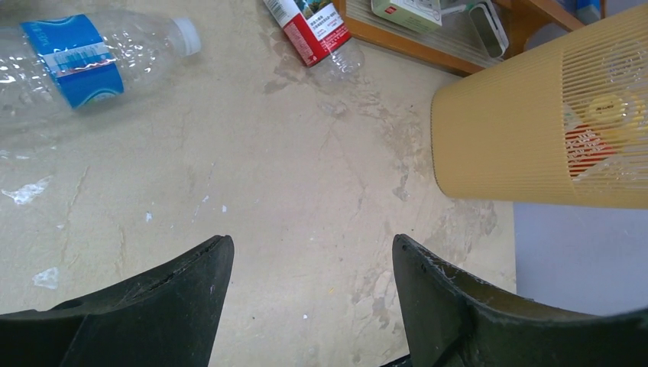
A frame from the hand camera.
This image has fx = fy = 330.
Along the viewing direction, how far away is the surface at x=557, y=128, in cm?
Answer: Roughly 38.2 centimeters
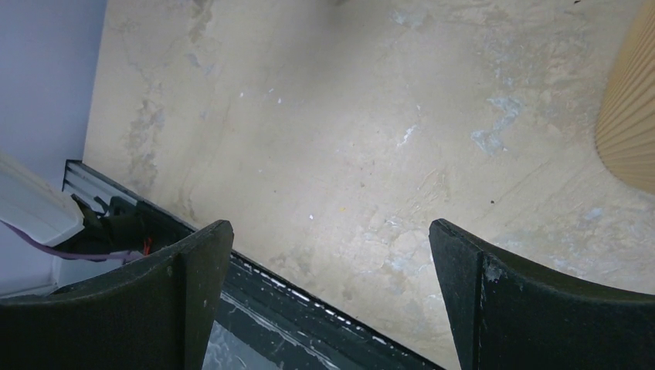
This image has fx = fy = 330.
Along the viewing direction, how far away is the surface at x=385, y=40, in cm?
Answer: Roughly 38.4 centimeters
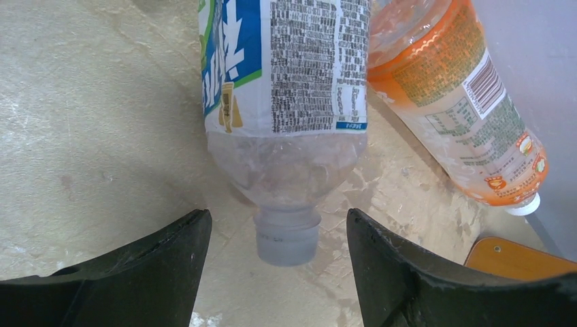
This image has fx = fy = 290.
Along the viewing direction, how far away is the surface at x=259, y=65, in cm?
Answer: Roughly 9.6 centimeters
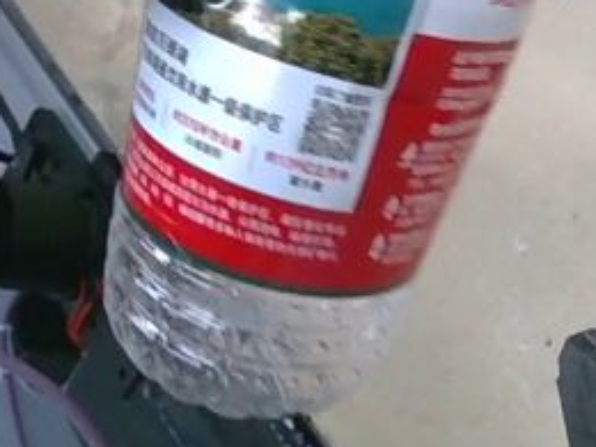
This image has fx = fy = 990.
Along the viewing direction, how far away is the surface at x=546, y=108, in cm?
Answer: Roughly 38.5 centimeters
